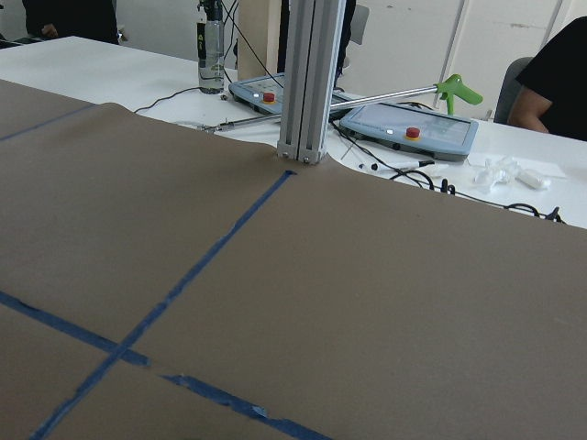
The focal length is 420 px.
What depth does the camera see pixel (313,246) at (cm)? about 46.6 centimetres
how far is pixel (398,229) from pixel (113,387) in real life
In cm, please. about 34.3 centimetres
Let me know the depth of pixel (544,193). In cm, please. about 84.0 centimetres
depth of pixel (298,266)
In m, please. about 0.436 metres
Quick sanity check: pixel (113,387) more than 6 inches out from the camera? yes
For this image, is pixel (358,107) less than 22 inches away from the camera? no
